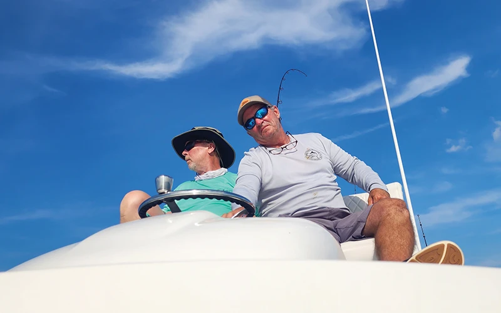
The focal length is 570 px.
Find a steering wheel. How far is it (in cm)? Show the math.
Pixel: (196, 195)
Endpoints: (145, 200), (252, 203)
Span in the image = √((252 − 145)² + (203 − 200)²) = 107 px
Real span ≈ 31.8 cm
Depth = focal length × real span / span in the image = 570 × 31.8 / 107 = 169.4 cm
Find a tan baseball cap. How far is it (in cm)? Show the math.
Pixel: (248, 104)
Endpoints: (237, 117), (262, 97)
Span in the image = √((262 − 237)² + (117 − 97)²) = 32 px
Real span ≈ 16.2 cm
Depth = focal length × real span / span in the image = 570 × 16.2 / 32 = 288.6 cm
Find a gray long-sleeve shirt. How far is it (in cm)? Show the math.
Pixel: (300, 176)
Endpoints: (237, 183), (376, 173)
Span in the image = √((376 − 237)² + (183 − 173)²) = 139 px
Real span ≈ 64.9 cm
Depth = focal length × real span / span in the image = 570 × 64.9 / 139 = 266.1 cm
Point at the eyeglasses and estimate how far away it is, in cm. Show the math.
Pixel: (285, 146)
Endpoints: (271, 153), (297, 139)
Span in the image = √((297 − 271)² + (153 − 139)²) = 30 px
Real span ≈ 14.4 cm
Depth = focal length × real span / span in the image = 570 × 14.4 / 30 = 273.6 cm
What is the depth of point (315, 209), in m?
2.539
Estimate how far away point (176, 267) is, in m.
1.258
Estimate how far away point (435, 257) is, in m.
1.755
